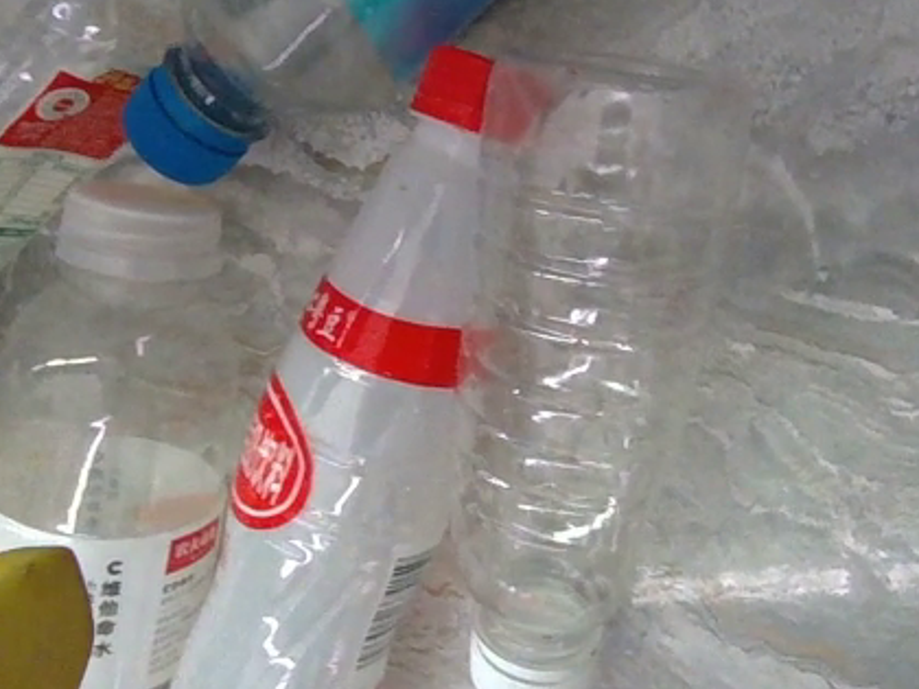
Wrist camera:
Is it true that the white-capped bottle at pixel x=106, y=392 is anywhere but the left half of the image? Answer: No
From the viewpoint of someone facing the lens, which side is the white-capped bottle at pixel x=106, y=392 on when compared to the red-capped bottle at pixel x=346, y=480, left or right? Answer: Right
